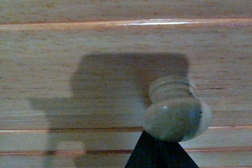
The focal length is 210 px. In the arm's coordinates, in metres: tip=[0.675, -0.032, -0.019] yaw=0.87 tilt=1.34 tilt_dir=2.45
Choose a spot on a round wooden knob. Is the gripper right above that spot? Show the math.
Round wooden knob: at (177, 114)
Spot straight below the gripper: (152, 127)
Gap right in the image ≈ 0.006 m
Gap up in the image ≈ -0.015 m (as if seen from straight overhead; perspective puts the point's pixel above the landing spot)
Image right, in the arm's axes = (cos(yaw), sin(yaw)) = (cos(0.87), sin(0.87)) = (0.645, 0.764)
Image up, in the arm's axes = (-sin(yaw), cos(yaw)) = (-0.764, 0.645)
Move = gap right · image right + gap up · image up = 0.006 · (0.645, 0.764) + (-0.015) · (-0.764, 0.645) = (0.015, -0.005) m
New position = tip + move = (0.675, -0.032) + (0.015, -0.005) = (0.690, -0.037) m
Length of the move = √(0.015² + (-0.005)²) = 0.016 m
Lined up (within 0.02 m)? 0.016 < 0.02, so yes
